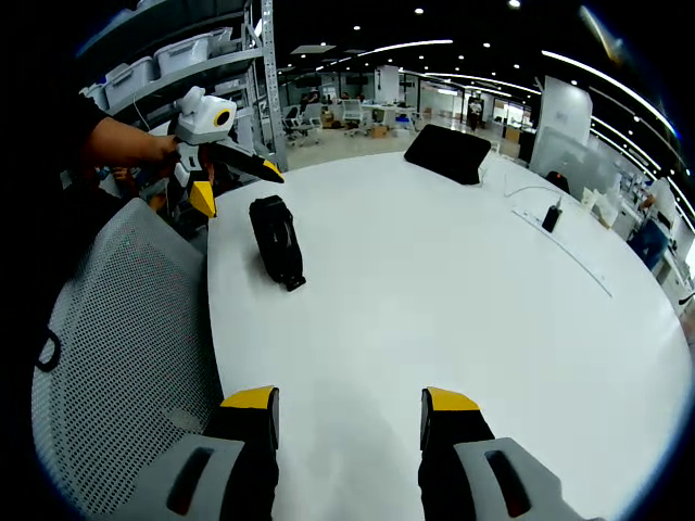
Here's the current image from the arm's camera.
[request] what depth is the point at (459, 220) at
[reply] 35.5 centimetres
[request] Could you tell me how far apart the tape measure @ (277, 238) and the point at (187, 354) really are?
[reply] 17.0 centimetres
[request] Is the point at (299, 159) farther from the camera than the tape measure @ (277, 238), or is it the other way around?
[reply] The point at (299, 159)
